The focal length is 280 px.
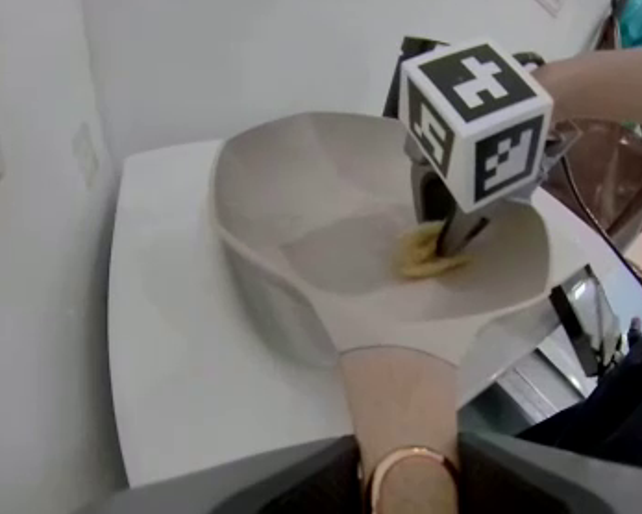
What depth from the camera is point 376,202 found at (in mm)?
358

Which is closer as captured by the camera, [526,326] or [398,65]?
[526,326]

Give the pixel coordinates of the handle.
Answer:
[398, 387]

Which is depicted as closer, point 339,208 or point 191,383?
point 191,383

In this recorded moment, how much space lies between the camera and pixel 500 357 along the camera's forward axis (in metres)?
0.181

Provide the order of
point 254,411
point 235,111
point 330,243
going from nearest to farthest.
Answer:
point 254,411 → point 330,243 → point 235,111

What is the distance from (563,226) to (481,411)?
2.238 feet

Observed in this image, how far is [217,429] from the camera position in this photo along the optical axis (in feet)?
0.462

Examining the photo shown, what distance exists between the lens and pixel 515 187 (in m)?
0.164

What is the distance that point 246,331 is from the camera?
18.9 cm

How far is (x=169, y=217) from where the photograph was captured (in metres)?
0.268

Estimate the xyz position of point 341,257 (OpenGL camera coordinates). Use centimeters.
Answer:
(2.0, -0.1, -28.5)

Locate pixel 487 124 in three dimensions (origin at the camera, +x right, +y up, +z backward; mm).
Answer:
(78, 70, -120)

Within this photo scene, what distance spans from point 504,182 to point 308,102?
350 mm

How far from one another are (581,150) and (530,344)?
23.64 inches

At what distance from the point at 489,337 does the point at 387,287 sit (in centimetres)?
10.6

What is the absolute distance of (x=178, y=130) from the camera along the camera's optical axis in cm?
37.3

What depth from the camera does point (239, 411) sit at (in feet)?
0.492
